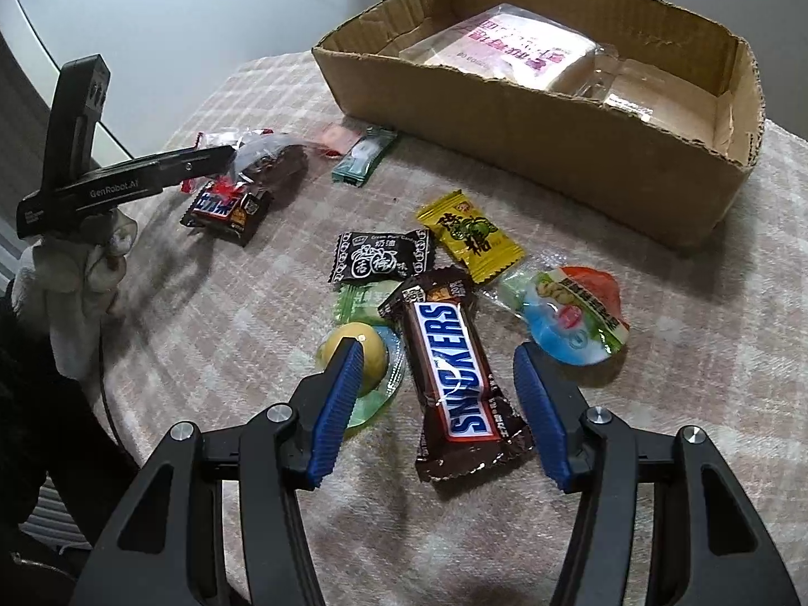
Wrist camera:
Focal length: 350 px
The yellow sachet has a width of 2.4 cm.
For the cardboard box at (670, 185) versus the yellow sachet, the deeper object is the yellow sachet.
